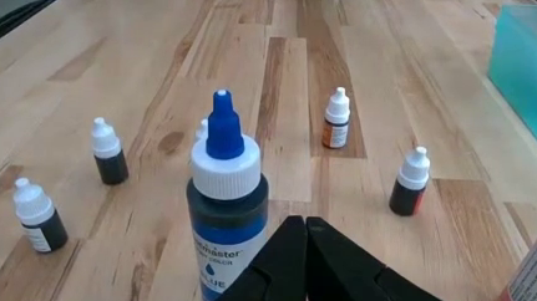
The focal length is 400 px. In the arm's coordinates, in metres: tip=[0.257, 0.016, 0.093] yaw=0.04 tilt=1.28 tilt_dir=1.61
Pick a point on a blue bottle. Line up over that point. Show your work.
Blue bottle: at (226, 212)
Where the gripper would land: below the image
Offset right in the image ≈ -0.027 m
Offset up in the image ≈ 0.038 m
Image right, in the arm's axes = (cos(yaw), sin(yaw)) = (cos(0.04), sin(0.04)) = (0.999, 0.040)
Image up, in the arm's axes = (-sin(yaw), cos(yaw)) = (-0.040, 0.999)
Move = offset right × image right + offset up × image up = -0.027 × (0.999, 0.040) + 0.038 × (-0.040, 0.999) = (-0.028, 0.037) m
Goal = tip + move = (0.257, 0.016) + (-0.028, 0.037) = (0.229, 0.053) m
Distance to move = √((-0.028)² + 0.037²) = 0.046 m
Lined up to begin with (within 0.02 m)? 0.046 ≥ 0.02, so no
